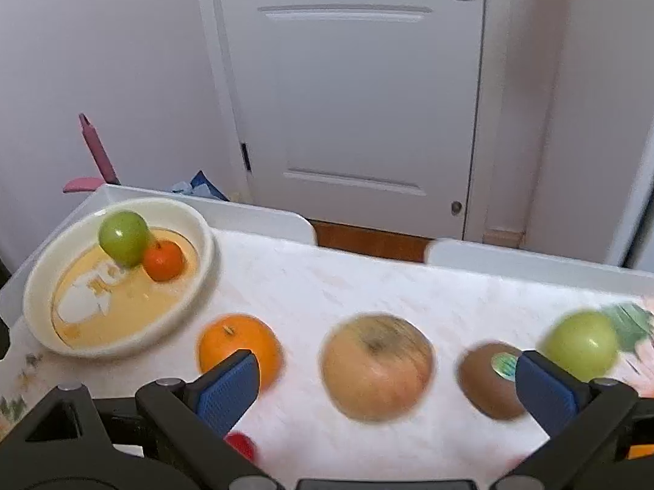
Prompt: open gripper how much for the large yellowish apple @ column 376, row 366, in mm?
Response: It's about 71 millimeters across.

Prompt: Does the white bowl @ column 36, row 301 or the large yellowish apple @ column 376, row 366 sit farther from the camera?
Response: Farther: the white bowl

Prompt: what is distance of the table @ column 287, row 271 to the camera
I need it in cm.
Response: Maybe 40.7 centimeters.

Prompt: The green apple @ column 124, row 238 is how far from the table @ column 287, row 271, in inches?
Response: Looks like 6.4 inches.

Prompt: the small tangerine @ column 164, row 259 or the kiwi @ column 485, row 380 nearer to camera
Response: Closer: the kiwi

